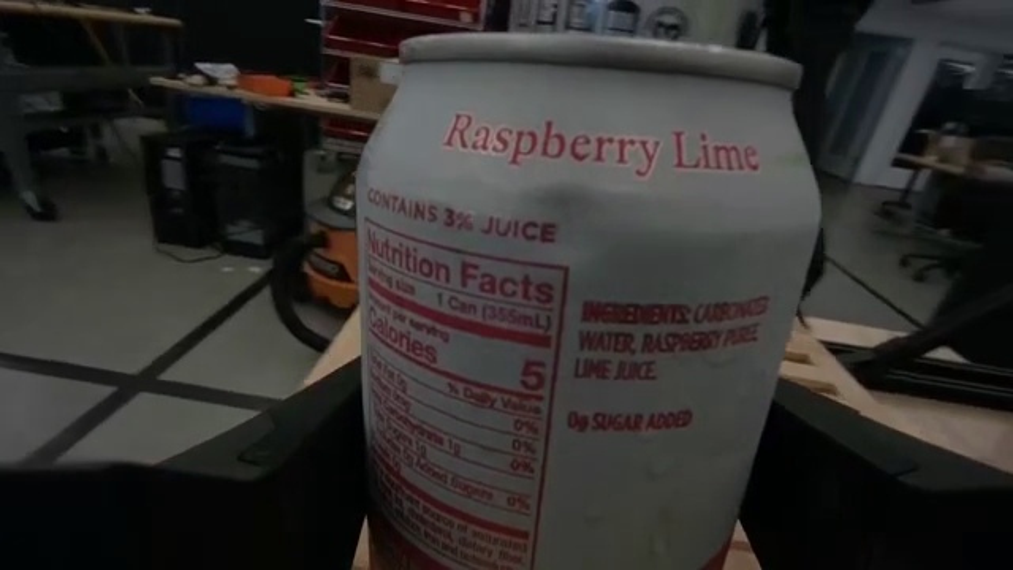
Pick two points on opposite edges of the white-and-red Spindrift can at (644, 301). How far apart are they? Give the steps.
True size ≈ 6.3 cm
Edges: (360, 301), (798, 301)
Apparent size = 798 − 360 = 438 px
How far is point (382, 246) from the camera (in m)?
0.070
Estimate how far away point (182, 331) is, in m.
1.884
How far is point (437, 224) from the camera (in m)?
0.062
